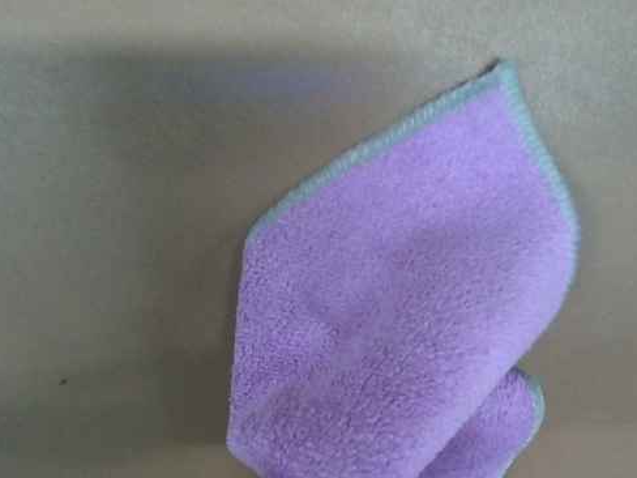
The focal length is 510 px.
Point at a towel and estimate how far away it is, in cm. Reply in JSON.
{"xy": [405, 276], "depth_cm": 15.2}
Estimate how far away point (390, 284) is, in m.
0.15
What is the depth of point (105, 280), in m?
0.17
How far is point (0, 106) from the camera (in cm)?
14.5
